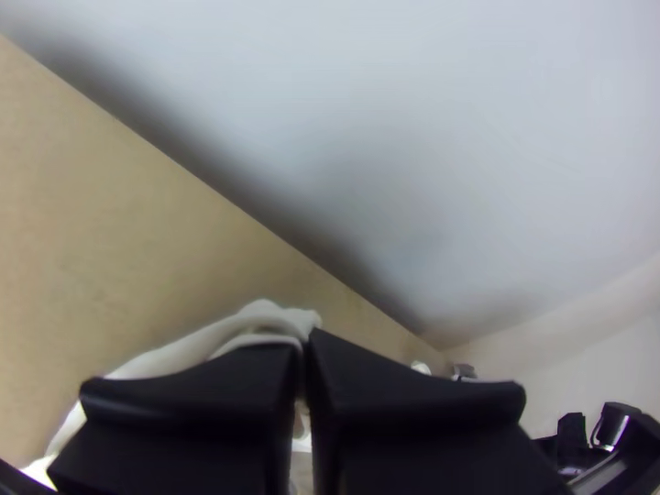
Query: Between the spot at 402,343 and the spot at 145,88, which is nearer the lens?
Result: The spot at 145,88 is nearer.
Query: Is the camera closer to the spot at 280,244 than to the spot at 455,140? Yes or no?
Result: Yes.
Query: Determine the distance from the spot at 402,343 to the spot at 459,109.
Result: About 37.1 centimetres apart.
